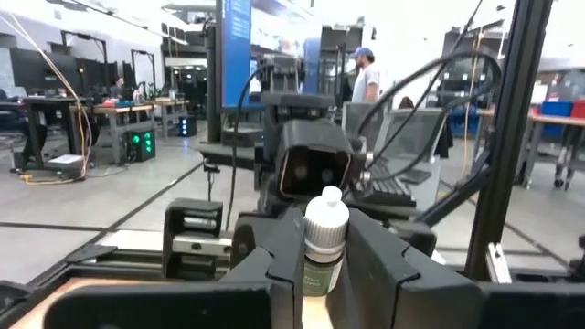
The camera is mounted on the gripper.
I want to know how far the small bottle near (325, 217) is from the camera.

0.10 meters

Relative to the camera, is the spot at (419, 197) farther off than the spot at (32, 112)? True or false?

false

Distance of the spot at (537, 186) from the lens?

4.02 meters

